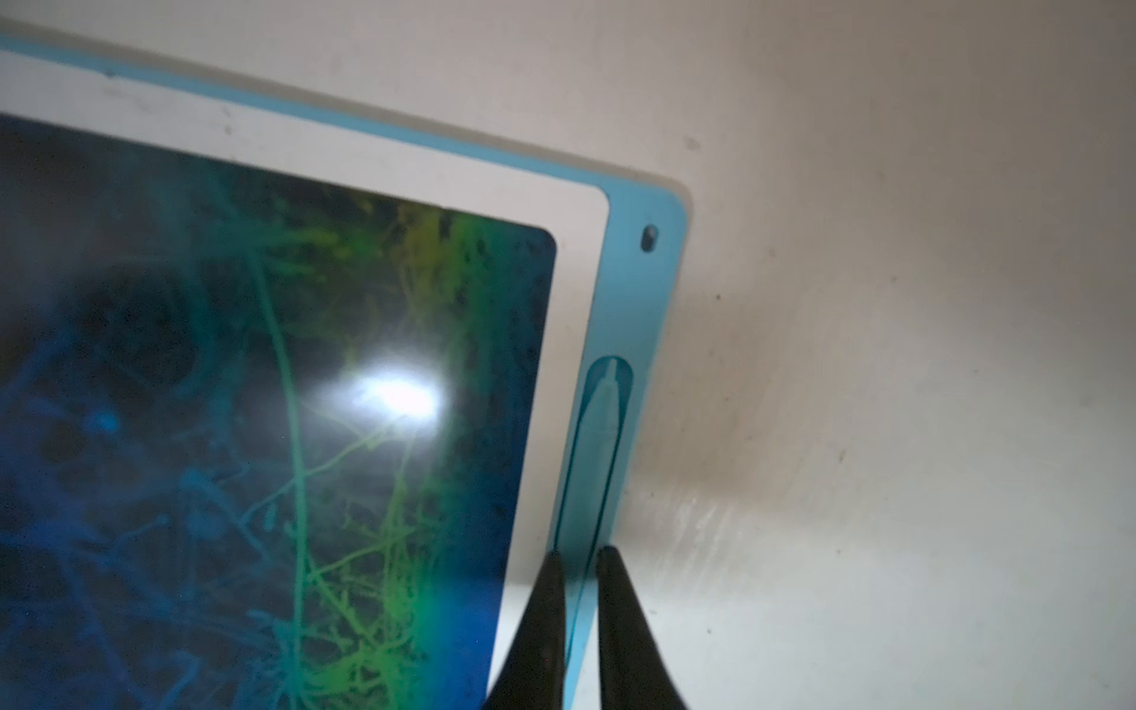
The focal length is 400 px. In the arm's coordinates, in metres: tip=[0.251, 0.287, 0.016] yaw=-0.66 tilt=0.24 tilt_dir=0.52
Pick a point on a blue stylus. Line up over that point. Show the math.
Blue stylus: at (599, 442)
Spot straight below the gripper: (569, 547)
Gap right in the image ≈ 0.007 m
Gap up in the image ≈ 0.028 m
Image right, in the arm's axes = (cos(yaw), sin(yaw)) = (cos(-0.66), sin(-0.66)) = (0.790, -0.613)
Image up, in the arm's axes = (-sin(yaw), cos(yaw)) = (0.613, 0.790)
Move = gap right × image right + gap up × image up = 0.007 × (0.790, -0.613) + 0.028 × (0.613, 0.790) = (0.023, 0.018) m
Goal = tip + move = (0.251, 0.287) + (0.023, 0.018) = (0.274, 0.305) m
Distance to move = √(0.023² + 0.018²) = 0.029 m
Lined up before the move (within 0.02 m)? 0.029 ≥ 0.02, so no
